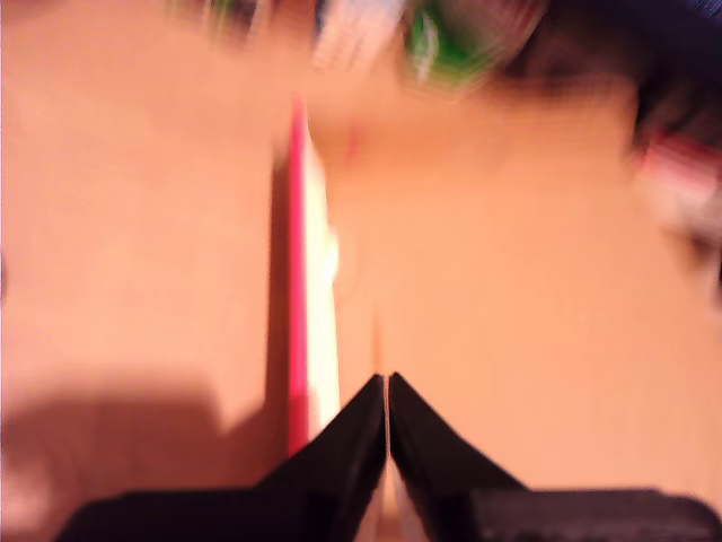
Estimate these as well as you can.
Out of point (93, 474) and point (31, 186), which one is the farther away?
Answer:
point (31, 186)
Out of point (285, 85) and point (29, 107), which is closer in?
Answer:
point (29, 107)
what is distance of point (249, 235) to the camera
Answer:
11.7 in
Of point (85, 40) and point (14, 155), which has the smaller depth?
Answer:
point (14, 155)
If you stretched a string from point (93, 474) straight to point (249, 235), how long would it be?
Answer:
5.7 in
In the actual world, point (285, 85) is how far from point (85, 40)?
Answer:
5.0 in
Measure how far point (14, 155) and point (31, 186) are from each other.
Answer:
0.8 in
